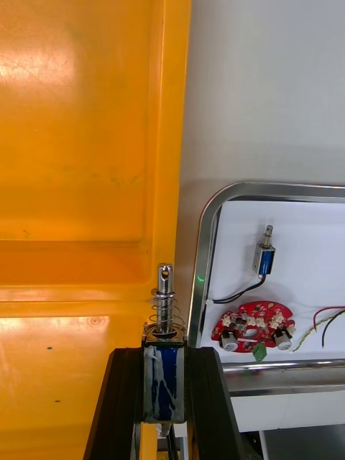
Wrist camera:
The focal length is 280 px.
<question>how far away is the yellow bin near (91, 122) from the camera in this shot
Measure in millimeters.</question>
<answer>230</answer>
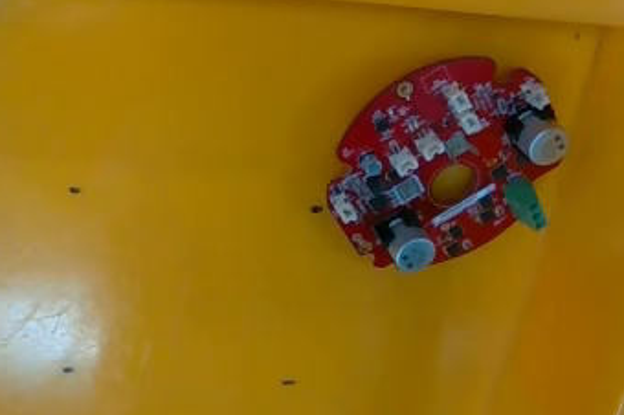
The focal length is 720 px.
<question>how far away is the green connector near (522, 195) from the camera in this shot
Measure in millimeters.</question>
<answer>279</answer>
